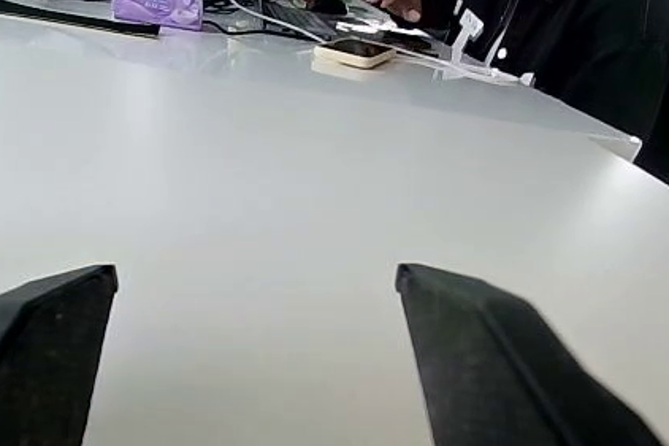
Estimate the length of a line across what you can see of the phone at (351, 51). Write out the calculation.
Actual size ≈ 9.8 cm
Opposite edges: (321, 44), (387, 61)
Size in the image = √((387 - 321)² + (61 - 44)²) = 68 px
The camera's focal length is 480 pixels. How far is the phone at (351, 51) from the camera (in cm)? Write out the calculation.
Distance from the camera = focal length · actual size / size in the image = 480 · 9.8 / 68 = 69.2 cm
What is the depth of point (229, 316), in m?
0.165
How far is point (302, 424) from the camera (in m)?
0.133
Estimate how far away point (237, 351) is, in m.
0.152
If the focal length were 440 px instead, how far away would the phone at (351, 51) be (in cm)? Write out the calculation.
Distance from the camera = focal length · actual size / size in the image = 440 · 9.8 / 68 = 63.4 cm
